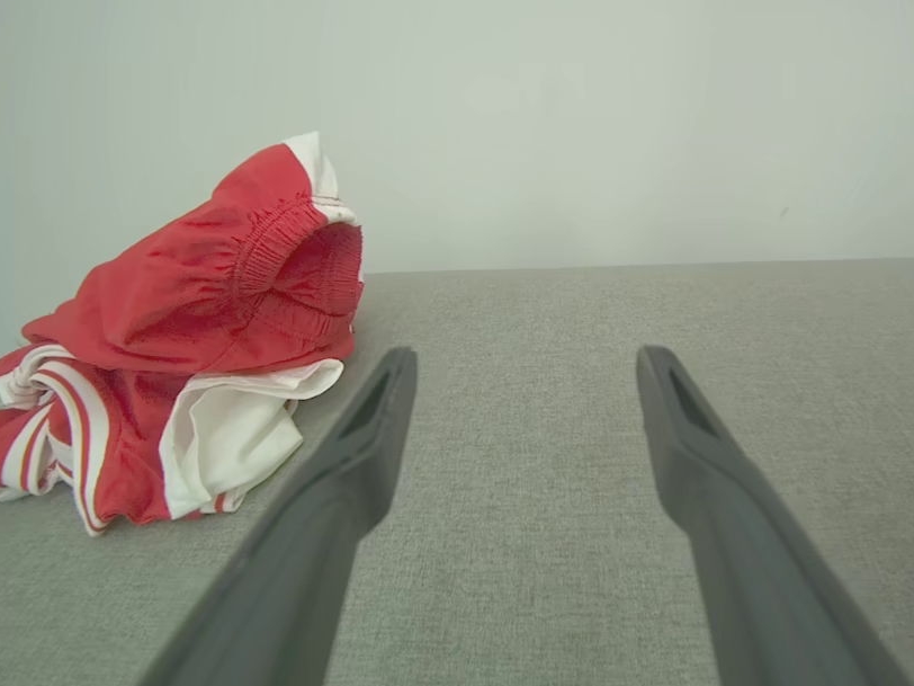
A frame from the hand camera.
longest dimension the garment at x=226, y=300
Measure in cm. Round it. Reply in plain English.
The estimate for the length of the garment at x=226, y=300 is 22cm.

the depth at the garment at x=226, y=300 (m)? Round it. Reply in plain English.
The camera sees the garment at x=226, y=300 at a depth of 0.27m.

